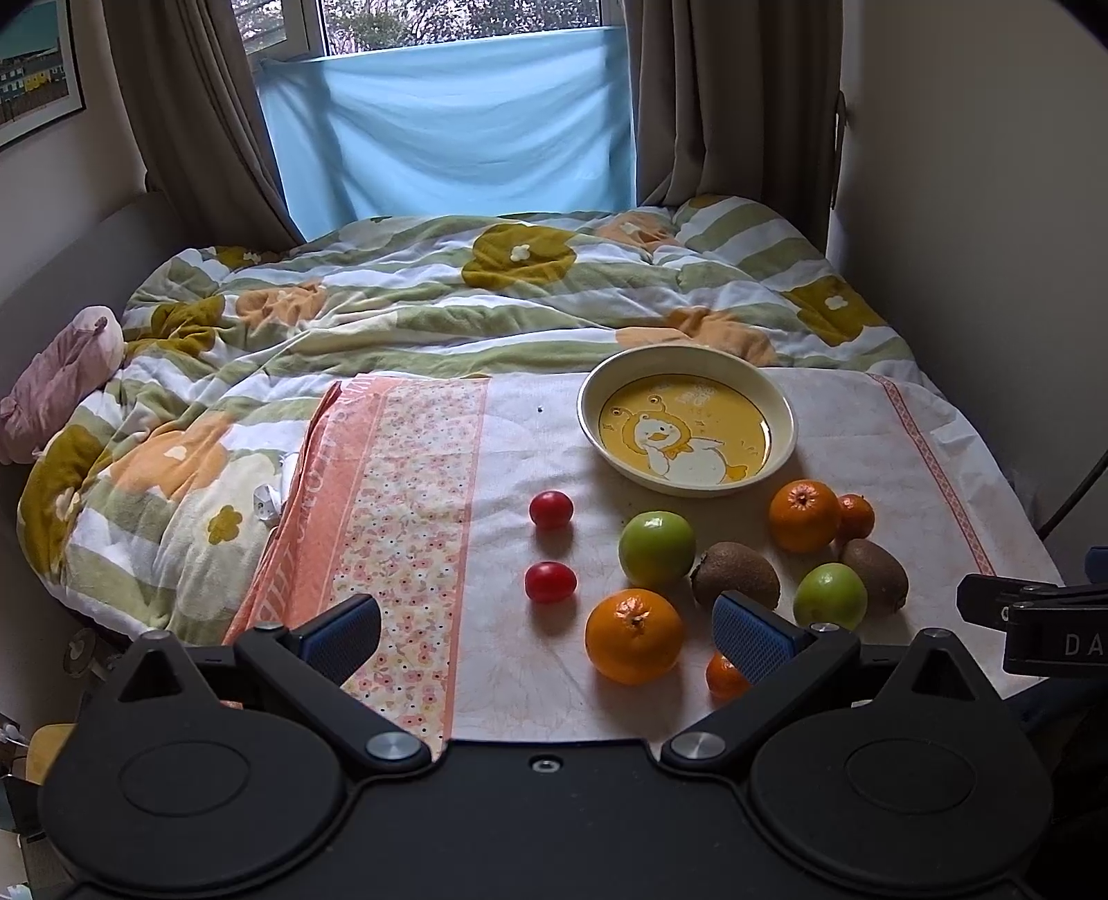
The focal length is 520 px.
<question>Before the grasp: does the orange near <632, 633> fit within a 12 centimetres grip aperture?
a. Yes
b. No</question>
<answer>a</answer>
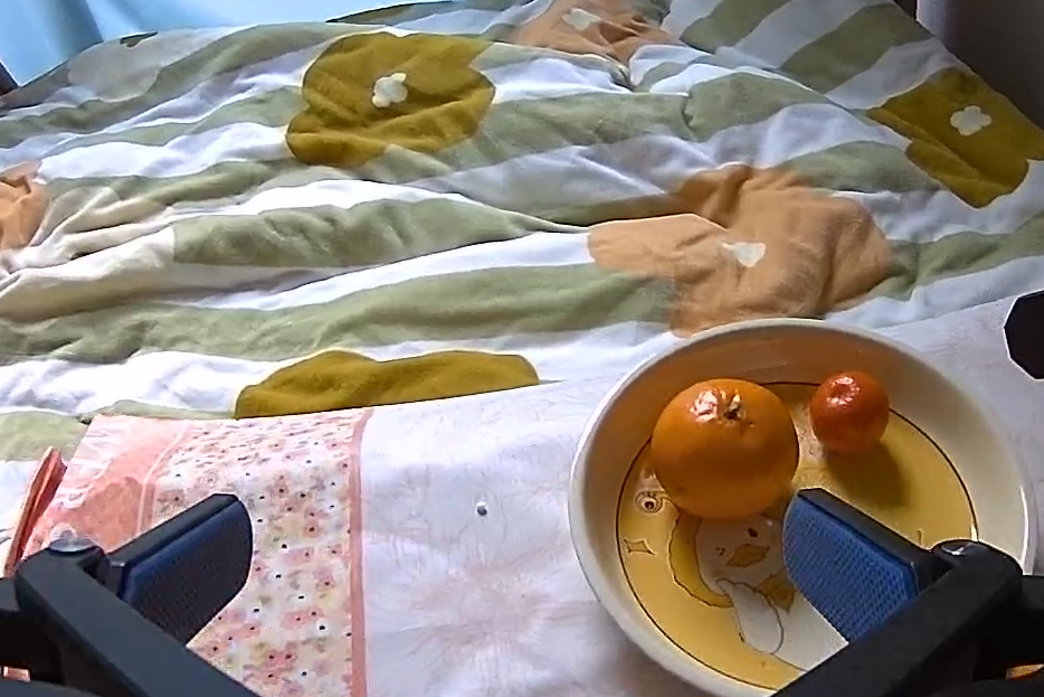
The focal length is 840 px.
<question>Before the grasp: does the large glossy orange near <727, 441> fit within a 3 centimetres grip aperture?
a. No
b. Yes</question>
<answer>a</answer>
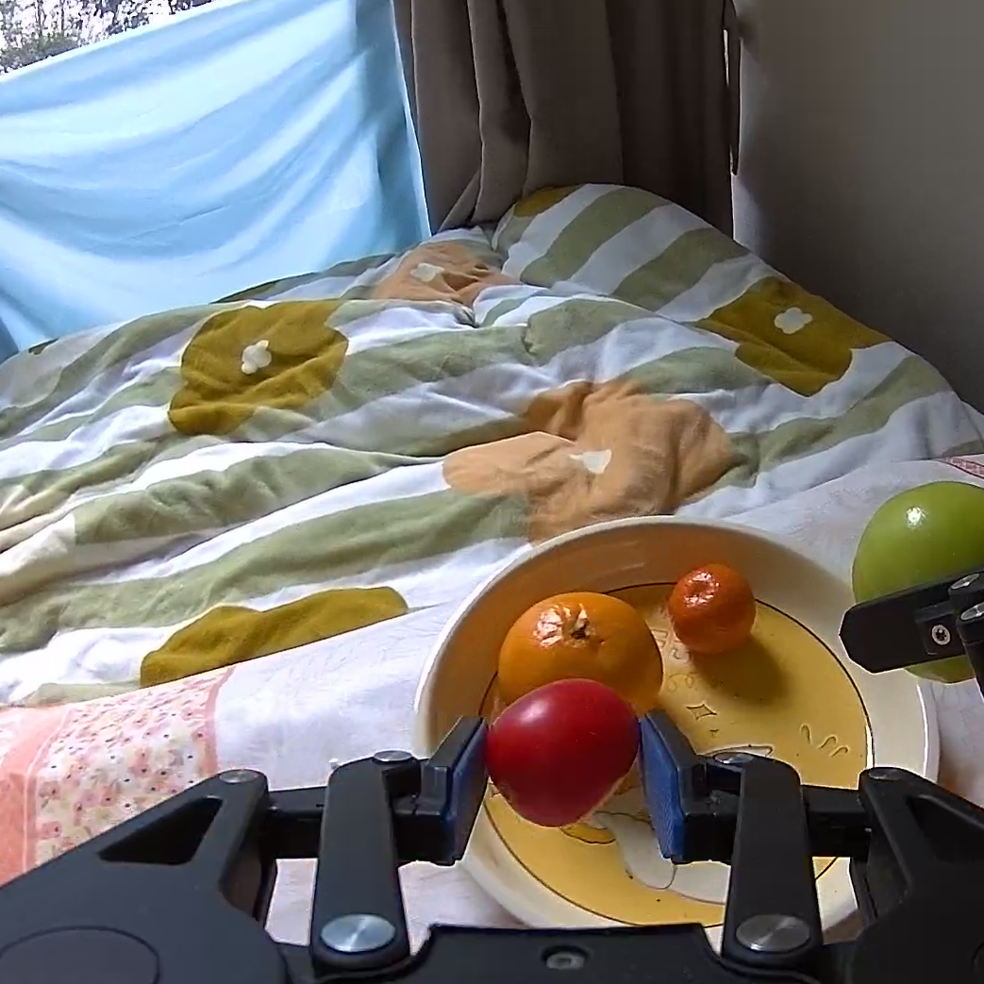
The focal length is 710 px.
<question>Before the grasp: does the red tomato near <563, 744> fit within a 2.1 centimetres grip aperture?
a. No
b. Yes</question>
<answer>a</answer>
